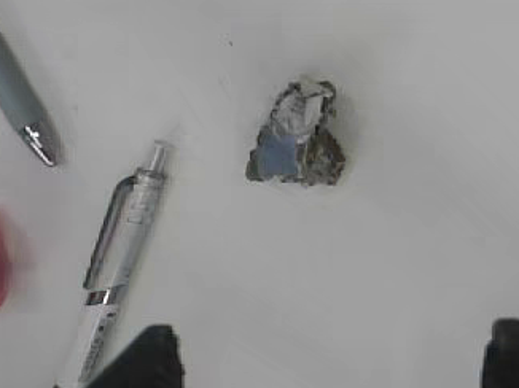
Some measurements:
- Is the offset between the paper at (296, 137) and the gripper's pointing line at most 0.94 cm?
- nope
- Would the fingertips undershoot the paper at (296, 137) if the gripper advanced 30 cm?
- nope
